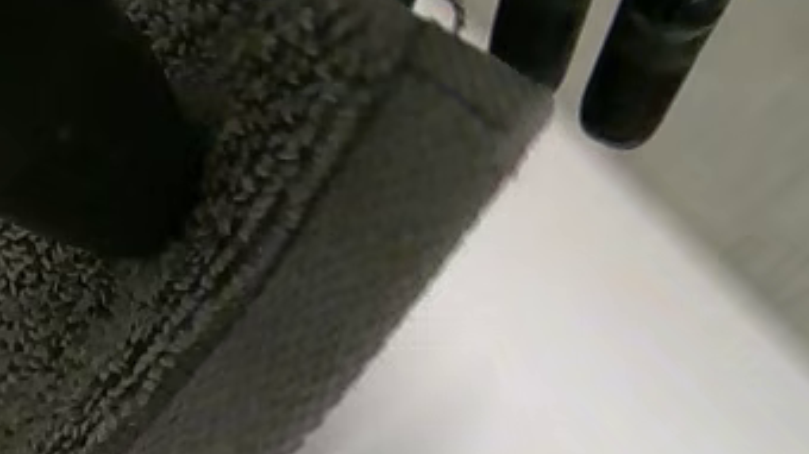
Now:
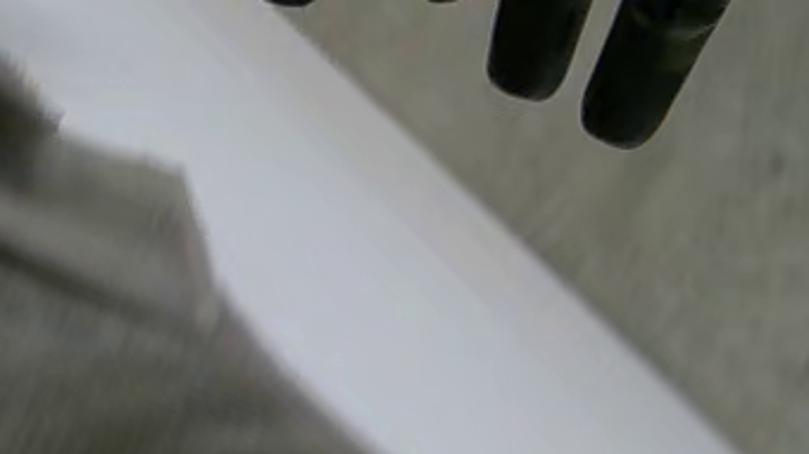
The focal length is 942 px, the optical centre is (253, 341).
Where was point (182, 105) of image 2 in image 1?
out of view
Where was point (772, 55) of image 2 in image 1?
out of view
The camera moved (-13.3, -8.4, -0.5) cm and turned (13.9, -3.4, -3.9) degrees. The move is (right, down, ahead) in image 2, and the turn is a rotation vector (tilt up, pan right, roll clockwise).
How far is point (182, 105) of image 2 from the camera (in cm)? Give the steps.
In image 1: out of view, so can't triangulate
Depth ~ 55.3 cm
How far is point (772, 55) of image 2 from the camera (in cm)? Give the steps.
In image 1: out of view, so can't triangulate
Depth ~ 59.6 cm
